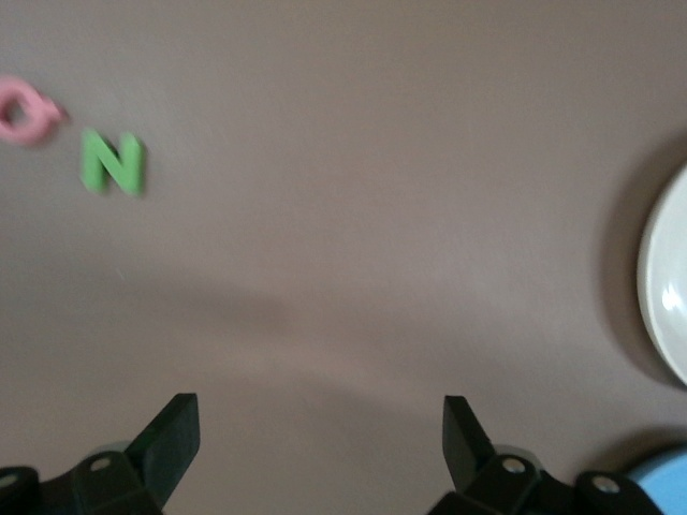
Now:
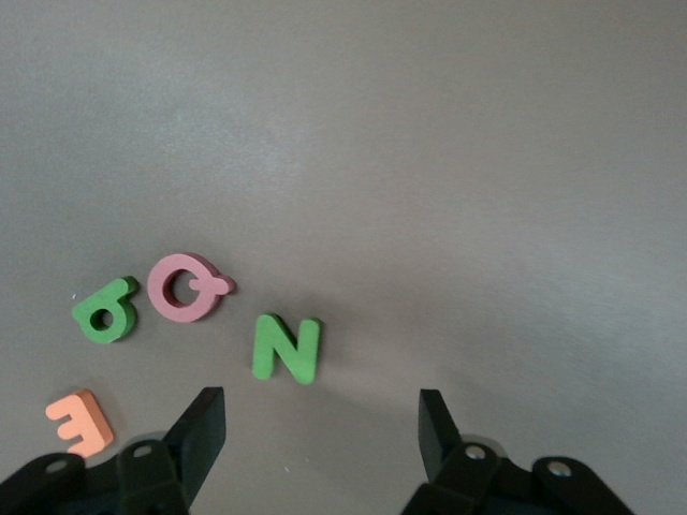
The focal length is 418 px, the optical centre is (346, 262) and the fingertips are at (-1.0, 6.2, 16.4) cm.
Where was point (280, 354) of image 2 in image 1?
[108, 169]
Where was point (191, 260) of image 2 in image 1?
[22, 86]
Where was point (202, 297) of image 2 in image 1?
[34, 120]
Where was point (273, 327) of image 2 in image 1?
[100, 147]
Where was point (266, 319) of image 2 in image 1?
[94, 140]
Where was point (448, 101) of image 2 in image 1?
out of view
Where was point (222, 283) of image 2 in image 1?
[53, 109]
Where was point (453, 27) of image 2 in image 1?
out of view
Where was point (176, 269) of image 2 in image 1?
[9, 95]
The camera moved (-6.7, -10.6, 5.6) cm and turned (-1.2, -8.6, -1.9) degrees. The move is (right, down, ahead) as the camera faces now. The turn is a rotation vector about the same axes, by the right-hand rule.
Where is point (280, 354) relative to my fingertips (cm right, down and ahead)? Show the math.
Same point in image 1: (108, 169)
Lens distortion: small
Corrected for the turn = (108, 169) rotated by (1.2, 8.6, 1.9) degrees = (187, 160)
Parallax in y = 160 - 354 = -194 px
Pixels from centre = 160 - 262 = -102 px
Depth = (focal length * move down - pixels from centre * move ahead) / parallax = (418 * (-10.6) - (-102) * 5.6) / (-194) = (-4430.8 - (-571.2)) / (-194) = -3859.6 / (-194) = 19.9 cm
Right of the camera = (x - centre x) * depth / focal length = (280 - 346) * 19.9 / 418 = -3.1 cm
Down from the camera = (y - centre y) * depth / focal length = (354 - 262) * 19.9 / 418 = 4.4 cm
Offset = (right, down, depth) - fingertips = (-3.1, 4.4, 19.9) - (-1.0, 6.2, 16.4) = (-2.1, -1.8, 3.5) cm
If I closed now, would that point be between the fingertips? no
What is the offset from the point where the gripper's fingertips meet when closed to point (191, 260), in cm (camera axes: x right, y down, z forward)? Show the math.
Same point in image 1: (22, 86)
Lens distortion: small
Corrected for the turn = (22, 86) rotated by (1.2, 8.6, 1.9) degrees = (116, 84)
Parallax in y = 84 - 260 = -176 px
Pixels from centre = 84 - 262 = -178 px
Depth = (focal length * move down - pixels from centre * move ahead) / parallax = (418 * (-10.6) - (-178) * 5.6) / (-176) = (-4430.8 - (-996.8)) / (-176) = -3434 / (-176) = 19.5 cm
Right of the camera = (x - centre x) * depth / focal length = (191 - 346) * 19.5 / 418 = -7.2 cm
Down from the camera = (y - centre y) * depth / focal length = (260 - 262) * 19.5 / 418 = -0.1 cm
Offset = (right, down, depth) - fingertips = (-7.2, -0.1, 19.5) - (-1.0, 6.2, 16.4) = (-6.2, -6.3, 3.1) cm
If I closed now, would that point be between the fingertips? no
